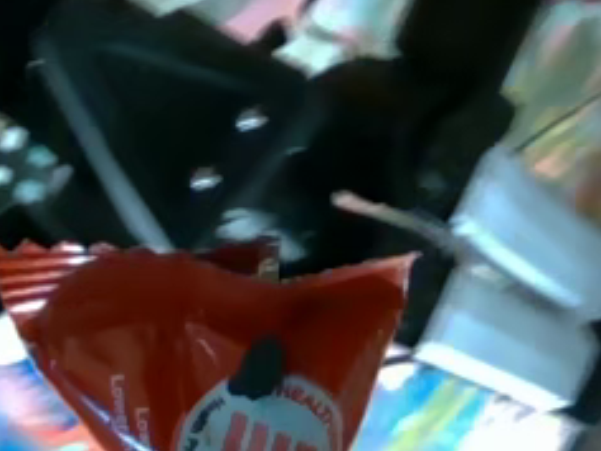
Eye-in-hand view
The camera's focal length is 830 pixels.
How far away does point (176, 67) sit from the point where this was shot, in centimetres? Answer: Its depth is about 21.2 centimetres.
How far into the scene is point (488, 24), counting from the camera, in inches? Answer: I'd say 15.7 inches.
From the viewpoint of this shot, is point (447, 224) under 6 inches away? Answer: No.
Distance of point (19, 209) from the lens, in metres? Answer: Depth: 0.286 metres.
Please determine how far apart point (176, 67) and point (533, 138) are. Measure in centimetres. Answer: Around 130.3 centimetres, point to point.
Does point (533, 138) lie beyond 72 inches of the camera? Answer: No.
